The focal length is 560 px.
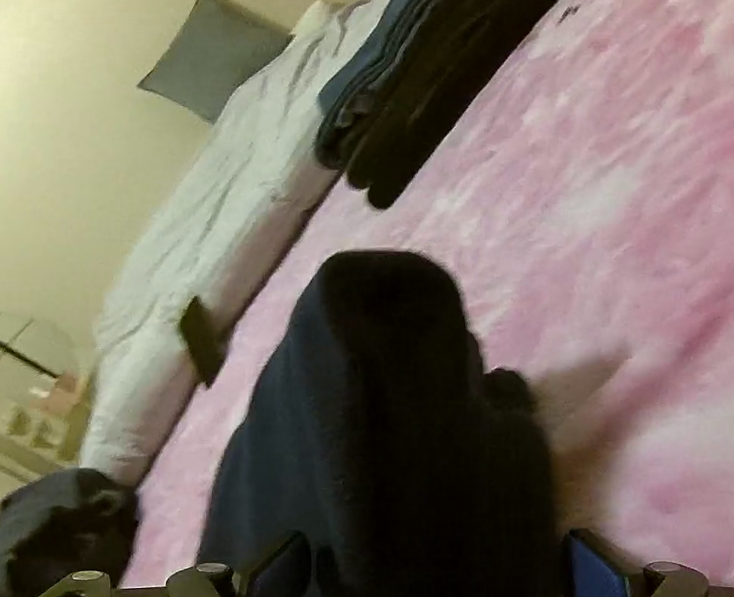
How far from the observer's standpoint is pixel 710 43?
18.8cm

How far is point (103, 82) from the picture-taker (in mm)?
1738

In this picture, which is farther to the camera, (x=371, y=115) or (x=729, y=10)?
(x=371, y=115)

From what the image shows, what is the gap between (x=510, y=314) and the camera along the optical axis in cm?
22.9

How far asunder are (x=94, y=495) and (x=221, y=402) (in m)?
0.36

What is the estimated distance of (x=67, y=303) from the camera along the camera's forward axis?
1941 millimetres

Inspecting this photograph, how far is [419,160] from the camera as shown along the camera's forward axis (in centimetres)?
52.2

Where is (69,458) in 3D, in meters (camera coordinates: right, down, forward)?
(-1.230, 0.597, 1.982)

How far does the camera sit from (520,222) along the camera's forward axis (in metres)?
0.27

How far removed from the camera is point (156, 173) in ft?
6.11

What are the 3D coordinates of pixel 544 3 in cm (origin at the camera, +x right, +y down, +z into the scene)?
(15.2, -27.9, 44.7)

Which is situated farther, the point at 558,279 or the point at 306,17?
the point at 306,17

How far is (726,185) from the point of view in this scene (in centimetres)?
14.6

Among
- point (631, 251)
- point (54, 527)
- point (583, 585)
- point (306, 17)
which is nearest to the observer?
point (583, 585)

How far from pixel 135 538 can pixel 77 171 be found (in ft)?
4.87

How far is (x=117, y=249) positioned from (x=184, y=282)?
112.5cm

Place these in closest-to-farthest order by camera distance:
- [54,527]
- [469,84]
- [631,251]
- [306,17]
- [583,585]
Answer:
[583,585] → [631,251] → [469,84] → [54,527] → [306,17]

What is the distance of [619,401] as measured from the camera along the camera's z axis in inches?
5.69

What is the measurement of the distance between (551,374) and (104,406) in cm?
104.8

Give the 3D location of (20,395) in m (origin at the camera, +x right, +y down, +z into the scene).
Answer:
(-1.450, 0.334, 1.977)

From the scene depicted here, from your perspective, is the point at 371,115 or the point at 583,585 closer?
the point at 583,585

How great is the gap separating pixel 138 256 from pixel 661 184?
164.6 centimetres

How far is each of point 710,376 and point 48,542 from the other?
3.048ft
